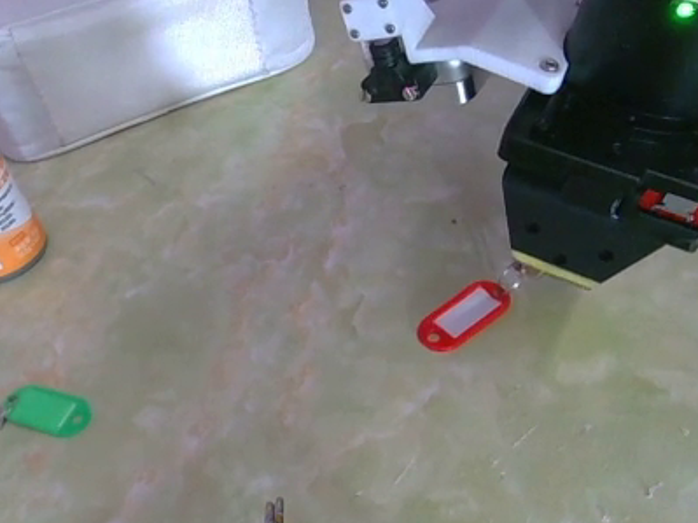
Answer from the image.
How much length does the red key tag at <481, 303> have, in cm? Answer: I'd guess 4.8 cm.
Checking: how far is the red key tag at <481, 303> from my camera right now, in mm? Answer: It's 319 mm away.
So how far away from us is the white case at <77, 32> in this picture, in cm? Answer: I'd say 43.7 cm.
